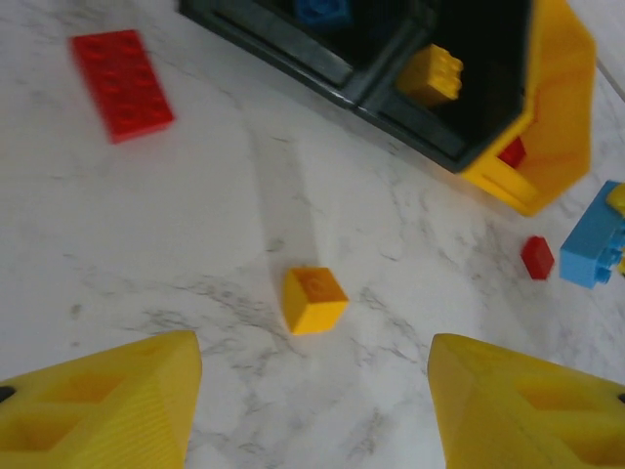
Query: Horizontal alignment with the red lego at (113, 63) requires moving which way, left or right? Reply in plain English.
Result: The red lego at (113, 63) lies to the gripper's left.
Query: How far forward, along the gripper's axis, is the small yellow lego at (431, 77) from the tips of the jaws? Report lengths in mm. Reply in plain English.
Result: The forward offset of the small yellow lego at (431, 77) from the gripper's fingertips along the gripper's pointing direction is 240 mm.
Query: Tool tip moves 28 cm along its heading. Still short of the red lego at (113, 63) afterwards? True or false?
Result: False.
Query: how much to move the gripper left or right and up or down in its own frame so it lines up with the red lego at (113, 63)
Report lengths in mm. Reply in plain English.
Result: The sideways and vertical offset from the gripper's axis to the red lego at (113, 63) is 98 mm to the left and 54 mm up.
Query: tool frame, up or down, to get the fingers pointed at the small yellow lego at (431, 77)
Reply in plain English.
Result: To aim directly at the small yellow lego at (431, 77), the end effector must shift, in its own frame, up.
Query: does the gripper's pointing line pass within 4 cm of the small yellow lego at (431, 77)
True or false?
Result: False.
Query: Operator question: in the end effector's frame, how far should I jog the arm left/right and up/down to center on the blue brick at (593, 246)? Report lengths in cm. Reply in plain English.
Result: The in-plane displacement from the gripper axis to the blue brick at (593, 246) amounts to 16.8 cm to the right and 4.8 cm down.
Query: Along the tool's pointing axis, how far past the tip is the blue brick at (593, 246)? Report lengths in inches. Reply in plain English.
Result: Ignoring sideways offset, the blue brick at (593, 246) is ahead of the fingertips along the approach axis by 5.1 in.
